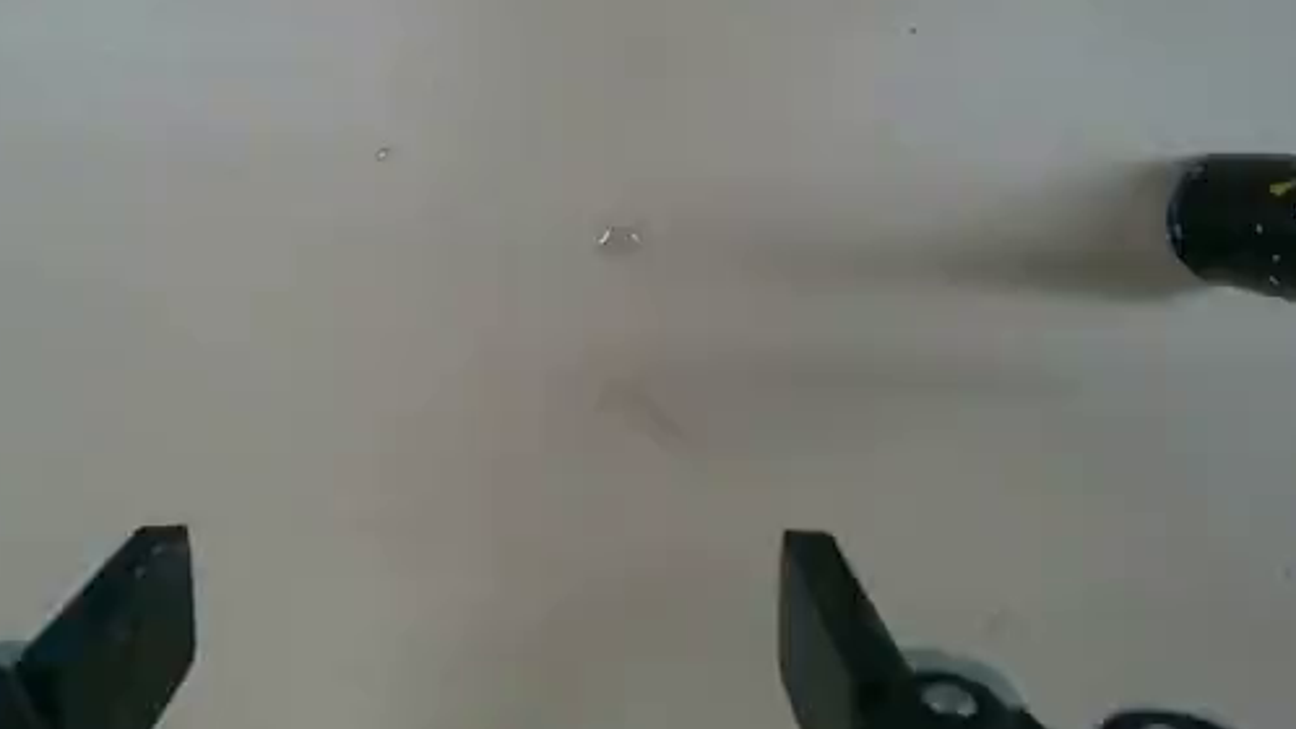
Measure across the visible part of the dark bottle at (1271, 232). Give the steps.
True span: about 8.2 cm
Edges: (1271, 157), (1271, 295)
Apparent span = 295 - 157 = 138 px
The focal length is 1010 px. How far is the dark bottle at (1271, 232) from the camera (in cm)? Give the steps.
Depth = focal length * true span / apparent span = 1010 * 8.2 / 138 = 60.0 cm
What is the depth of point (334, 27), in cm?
61.2
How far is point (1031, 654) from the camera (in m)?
0.68
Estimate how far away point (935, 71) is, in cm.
63.4
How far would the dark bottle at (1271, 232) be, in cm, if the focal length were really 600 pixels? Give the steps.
Depth = focal length * true span / apparent span = 600 * 8.2 / 138 = 35.7 cm
